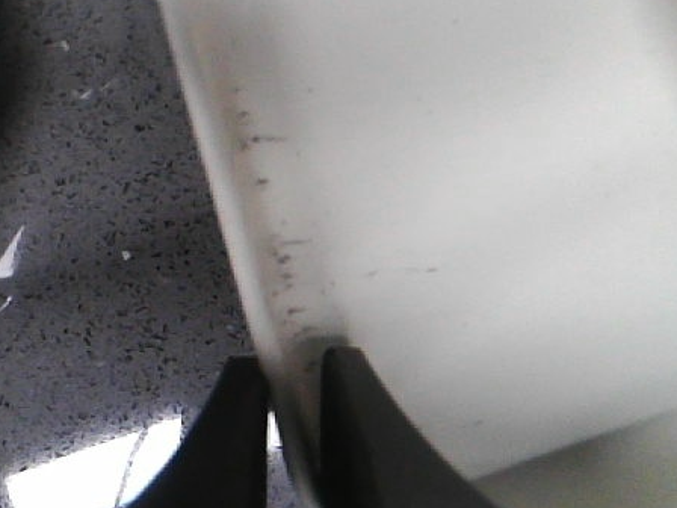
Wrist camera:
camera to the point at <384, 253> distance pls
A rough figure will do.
0.13 metres.
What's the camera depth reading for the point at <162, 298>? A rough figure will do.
0.24 metres.
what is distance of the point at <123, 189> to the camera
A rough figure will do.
0.24 metres.
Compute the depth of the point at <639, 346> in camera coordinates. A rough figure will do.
0.14 metres.
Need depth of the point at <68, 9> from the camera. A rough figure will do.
0.23 metres.
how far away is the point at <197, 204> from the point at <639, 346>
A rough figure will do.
0.15 metres.
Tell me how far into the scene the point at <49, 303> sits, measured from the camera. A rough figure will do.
0.24 metres.
